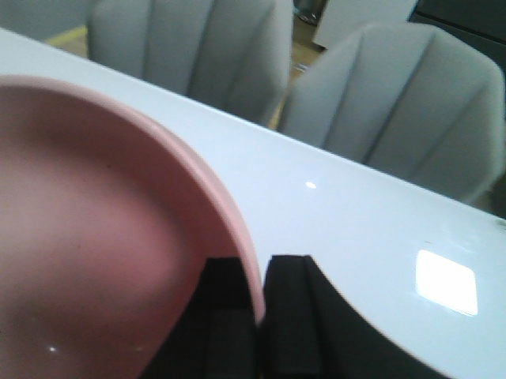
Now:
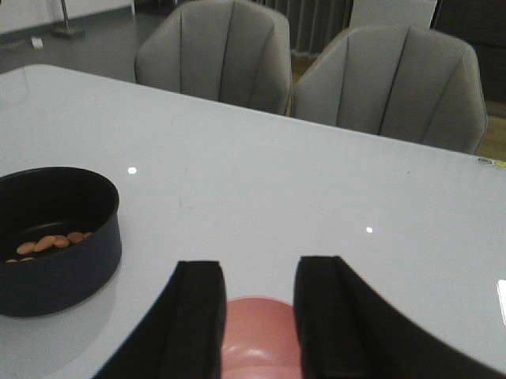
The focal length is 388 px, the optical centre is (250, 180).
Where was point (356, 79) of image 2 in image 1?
[362, 85]
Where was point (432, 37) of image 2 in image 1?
[459, 50]
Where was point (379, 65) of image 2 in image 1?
[392, 72]
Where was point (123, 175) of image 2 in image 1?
hidden
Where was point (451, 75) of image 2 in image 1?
[473, 100]
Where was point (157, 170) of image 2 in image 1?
hidden
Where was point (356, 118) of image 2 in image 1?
[354, 129]
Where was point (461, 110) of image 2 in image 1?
[479, 145]
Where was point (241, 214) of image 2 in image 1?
hidden
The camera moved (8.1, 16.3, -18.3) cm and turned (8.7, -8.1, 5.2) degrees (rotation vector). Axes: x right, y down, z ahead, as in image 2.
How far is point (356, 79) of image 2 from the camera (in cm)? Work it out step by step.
Same point in image 1: (362, 85)
Lens distortion: small
Corrected for the turn = (362, 85) rotated by (-8.7, 8.1, -5.2) degrees = (413, 130)
Disparity in x = 413 − 356 = 57 px
Pixels from centre = 413 − 250 = 163 px
Depth = (focal length × move right − pixels from centre × move ahead) ÷ disparity = (388 × 8.1 − 163 × (-18.3)) ÷ 57 = (3142.8 − (-2982.9)) ÷ 57 = 6125.7 ÷ 57 = 107.5 cm
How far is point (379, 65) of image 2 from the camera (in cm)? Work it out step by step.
Same point in image 1: (392, 72)
Lens distortion: small
Corrected for the turn = (392, 72) rotated by (-8.7, 8.1, -5.2) degrees = (444, 114)
Disparity in x = 444 − 379 = 65 px
Pixels from centre = 444 − 250 = 194 px
Depth = (focal length × move right − pixels from centre × move ahead) ÷ disparity = (388 × 8.1 − 194 × (-18.3)) ÷ 65 = (3142.8 − (-3550.2)) ÷ 65 = 6693 ÷ 65 = 103.0 cm
